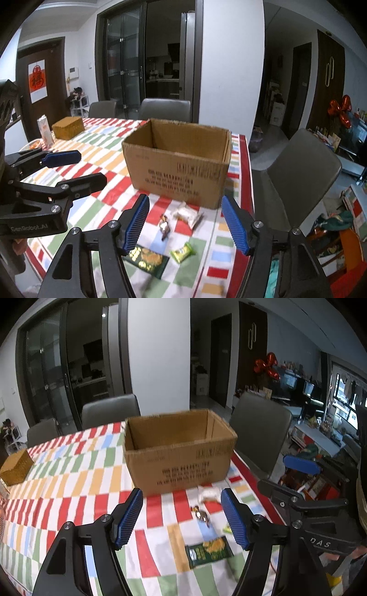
In this picture, how far from the camera is the corrugated cardboard box at 177,160? In cm, please. Round it. Answer in a sentence. In camera coordinates, the corrugated cardboard box at 177,160 has a depth of 26 cm.
Measure the straight-line distance from the point at 166,106 to the corrugated cardboard box at 177,160. In cm, please. Round it. Answer in a sentence. The Euclidean distance from the point at 166,106 to the corrugated cardboard box at 177,160 measures 69 cm.
Checking: how far is the point at 76,167 from my camera right now? In cm, please. Round it. Answer in a sentence. Seen from the camera, the point at 76,167 lies at a depth of 43 cm.
Which is further off, the point at 241,262 or the point at 273,233? Answer in a sentence. Out of the point at 241,262 and the point at 273,233, the one further from the camera is the point at 241,262.
The point at 166,106 — depth? In cm, please. Round it. Answer in a sentence. The distance from the camera to the point at 166,106 is 86 cm.
I'm trying to tell which is farther from the camera, the point at 267,90 or the point at 100,237. Answer in a sentence. Of the point at 267,90 and the point at 100,237, the more remote from the camera is the point at 267,90.
